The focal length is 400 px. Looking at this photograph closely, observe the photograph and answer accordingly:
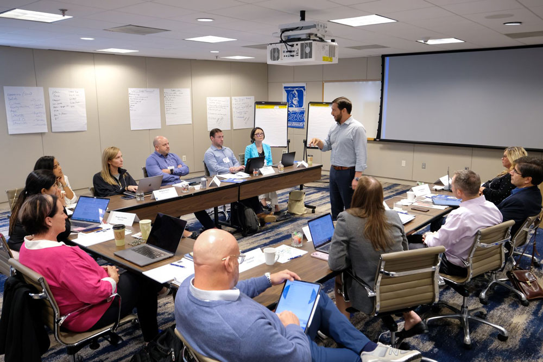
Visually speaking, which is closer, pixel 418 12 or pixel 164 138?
pixel 418 12

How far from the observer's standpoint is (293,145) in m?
9.85

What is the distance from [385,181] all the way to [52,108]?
6.50m

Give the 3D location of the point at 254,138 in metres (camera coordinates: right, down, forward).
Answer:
(-0.26, -0.64, 6.02)

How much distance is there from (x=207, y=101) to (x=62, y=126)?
311 centimetres

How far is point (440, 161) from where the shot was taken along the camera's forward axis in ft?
25.6

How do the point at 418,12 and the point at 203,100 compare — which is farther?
the point at 203,100

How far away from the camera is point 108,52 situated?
7.14 metres

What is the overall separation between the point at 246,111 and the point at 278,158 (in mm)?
1400

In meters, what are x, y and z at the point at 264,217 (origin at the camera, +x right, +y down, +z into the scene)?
(-0.10, 0.50, 5.60)

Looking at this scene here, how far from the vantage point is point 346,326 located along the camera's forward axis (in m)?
2.18

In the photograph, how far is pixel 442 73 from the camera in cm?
745

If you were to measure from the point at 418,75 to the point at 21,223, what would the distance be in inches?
286

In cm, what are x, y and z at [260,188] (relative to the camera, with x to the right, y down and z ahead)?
(-15, 11, 537)

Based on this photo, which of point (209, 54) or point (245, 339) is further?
point (209, 54)

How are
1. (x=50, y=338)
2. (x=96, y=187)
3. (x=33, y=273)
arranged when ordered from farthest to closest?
(x=96, y=187)
(x=50, y=338)
(x=33, y=273)

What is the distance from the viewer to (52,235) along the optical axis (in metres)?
2.32

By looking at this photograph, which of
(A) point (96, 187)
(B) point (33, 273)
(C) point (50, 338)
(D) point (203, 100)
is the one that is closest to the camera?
(B) point (33, 273)

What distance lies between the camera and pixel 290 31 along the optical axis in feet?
13.4

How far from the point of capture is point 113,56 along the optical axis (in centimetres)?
741

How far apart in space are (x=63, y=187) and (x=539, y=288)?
4750 millimetres

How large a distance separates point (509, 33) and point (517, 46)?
1.65 m

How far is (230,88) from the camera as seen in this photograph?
9.34 meters
